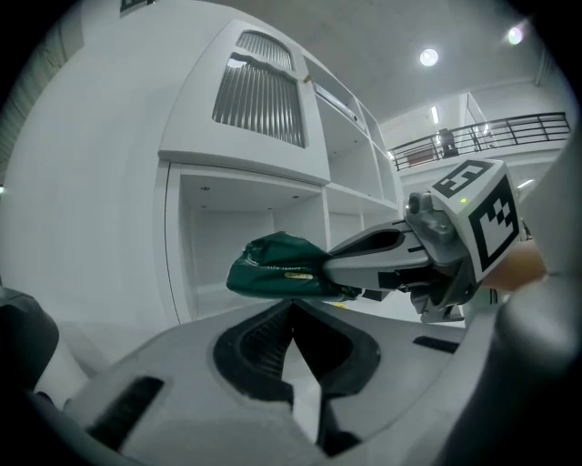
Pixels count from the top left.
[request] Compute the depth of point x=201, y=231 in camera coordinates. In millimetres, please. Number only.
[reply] 342
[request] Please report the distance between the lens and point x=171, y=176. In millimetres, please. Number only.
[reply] 131
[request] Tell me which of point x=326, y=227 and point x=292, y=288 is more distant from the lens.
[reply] point x=326, y=227
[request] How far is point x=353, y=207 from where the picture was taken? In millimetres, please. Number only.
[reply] 568
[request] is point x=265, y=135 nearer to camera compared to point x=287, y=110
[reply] Yep
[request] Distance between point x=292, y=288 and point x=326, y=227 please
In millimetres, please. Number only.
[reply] 178
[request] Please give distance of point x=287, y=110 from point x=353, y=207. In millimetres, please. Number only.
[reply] 460
